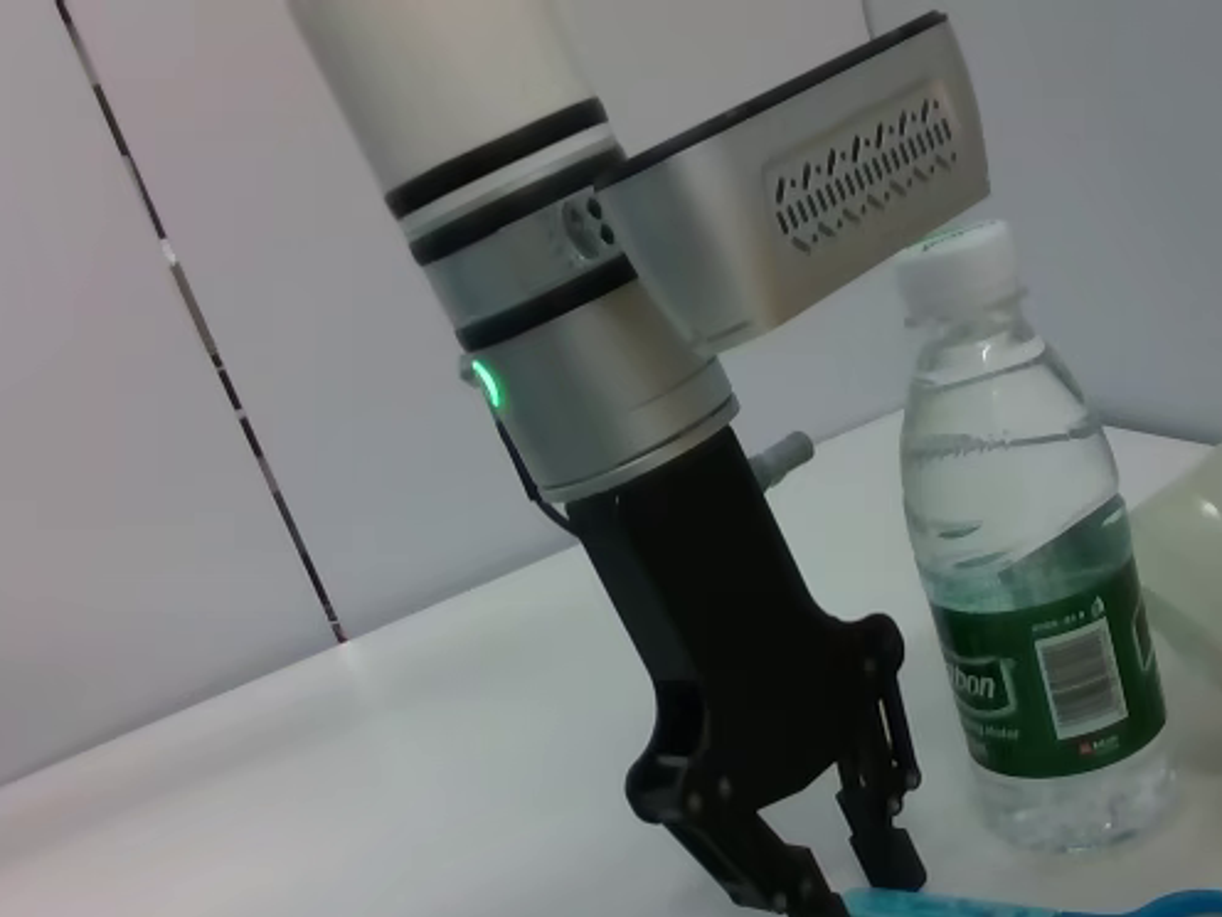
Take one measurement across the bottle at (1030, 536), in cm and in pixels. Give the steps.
Physical size ≈ 5.7 cm
Edges: (917, 565), (1125, 513)
Apparent size = √((1125 − 917)² + (565 − 513)²) = 214 px
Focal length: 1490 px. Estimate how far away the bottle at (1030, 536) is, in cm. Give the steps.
Depth = focal length × physical size ÷ apparent size = 1490 × 5.7 ÷ 214 = 39.7 cm
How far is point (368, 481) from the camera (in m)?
0.817
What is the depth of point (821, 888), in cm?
39.8
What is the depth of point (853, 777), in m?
0.407
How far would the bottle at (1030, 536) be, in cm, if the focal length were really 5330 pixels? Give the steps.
Depth = focal length × physical size ÷ apparent size = 5330 × 5.7 ÷ 214 = 142.0 cm
